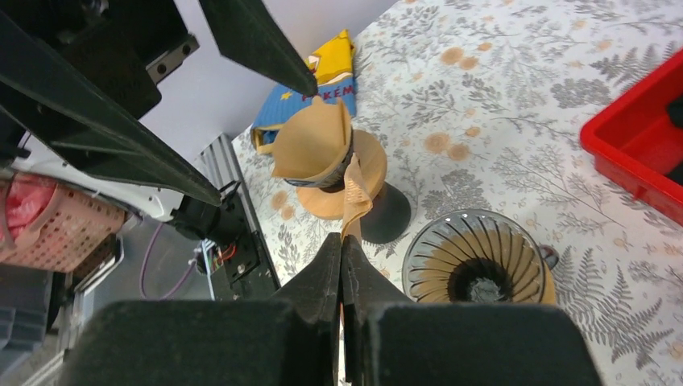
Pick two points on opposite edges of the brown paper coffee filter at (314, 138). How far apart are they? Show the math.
Real size ≈ 8.1 cm
Endpoints: (278, 134), (350, 142)
Size in the image = sqrt((350 - 278)^2 + (142 - 134)^2) = 72 px
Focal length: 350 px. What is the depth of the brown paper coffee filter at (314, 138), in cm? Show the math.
Distance from the camera = focal length * real size / size in the image = 350 * 8.1 / 72 = 39.4 cm
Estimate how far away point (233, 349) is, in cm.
3.0
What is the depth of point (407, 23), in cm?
70.5
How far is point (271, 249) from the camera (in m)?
0.610
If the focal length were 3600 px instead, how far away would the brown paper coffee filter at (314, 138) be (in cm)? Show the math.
Distance from the camera = focal length * real size / size in the image = 3600 * 8.1 / 72 = 405.0 cm
